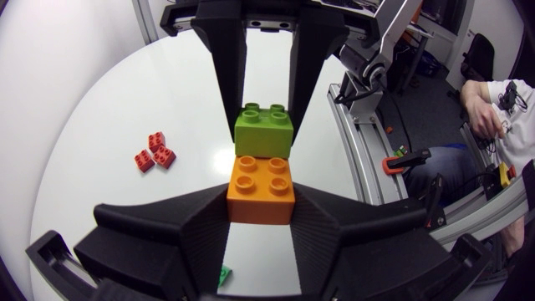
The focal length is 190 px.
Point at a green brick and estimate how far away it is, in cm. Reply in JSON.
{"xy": [262, 126], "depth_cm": 9.9}
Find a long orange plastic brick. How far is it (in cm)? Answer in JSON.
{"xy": [261, 197], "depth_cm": 8.3}
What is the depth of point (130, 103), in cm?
44.1
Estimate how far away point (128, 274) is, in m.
0.025
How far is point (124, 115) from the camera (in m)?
0.413
